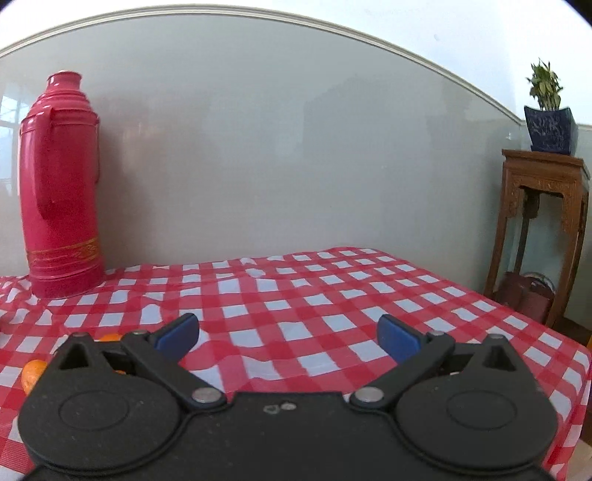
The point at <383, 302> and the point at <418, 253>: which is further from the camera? point at <418, 253>
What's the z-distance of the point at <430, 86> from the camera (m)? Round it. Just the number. 0.61
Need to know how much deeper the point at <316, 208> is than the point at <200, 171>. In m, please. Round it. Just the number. 0.10
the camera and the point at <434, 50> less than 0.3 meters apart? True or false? False
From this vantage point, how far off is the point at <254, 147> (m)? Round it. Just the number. 0.51
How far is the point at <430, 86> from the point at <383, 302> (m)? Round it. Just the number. 0.65
